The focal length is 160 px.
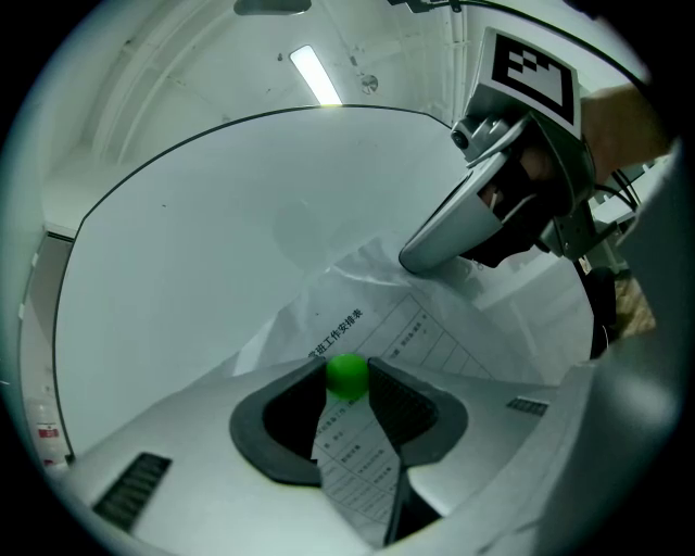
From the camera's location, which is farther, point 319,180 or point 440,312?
point 319,180

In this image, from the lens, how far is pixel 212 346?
3.65 inches

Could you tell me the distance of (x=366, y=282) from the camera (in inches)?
4.88

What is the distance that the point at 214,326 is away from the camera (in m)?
0.099

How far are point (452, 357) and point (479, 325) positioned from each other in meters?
0.044

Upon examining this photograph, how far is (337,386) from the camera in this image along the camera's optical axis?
3.81 inches

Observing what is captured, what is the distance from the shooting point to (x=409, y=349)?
10.8cm

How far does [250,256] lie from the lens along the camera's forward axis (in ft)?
0.409

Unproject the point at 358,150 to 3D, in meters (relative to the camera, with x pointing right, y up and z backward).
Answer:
(0.018, 0.191, -0.211)

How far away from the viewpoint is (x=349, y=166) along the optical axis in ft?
0.621

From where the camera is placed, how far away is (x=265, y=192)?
6.12 inches

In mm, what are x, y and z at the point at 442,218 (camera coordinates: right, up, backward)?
(57, 35, -88)

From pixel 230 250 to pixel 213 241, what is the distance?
24 mm

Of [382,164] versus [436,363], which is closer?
[436,363]

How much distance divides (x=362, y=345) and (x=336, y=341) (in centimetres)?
1.8

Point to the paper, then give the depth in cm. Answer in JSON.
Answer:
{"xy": [375, 310], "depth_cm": 11.6}

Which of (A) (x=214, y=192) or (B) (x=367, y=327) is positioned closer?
(B) (x=367, y=327)

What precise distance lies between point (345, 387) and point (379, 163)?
0.850 feet

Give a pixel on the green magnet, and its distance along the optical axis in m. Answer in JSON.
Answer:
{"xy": [348, 377], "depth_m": 0.097}
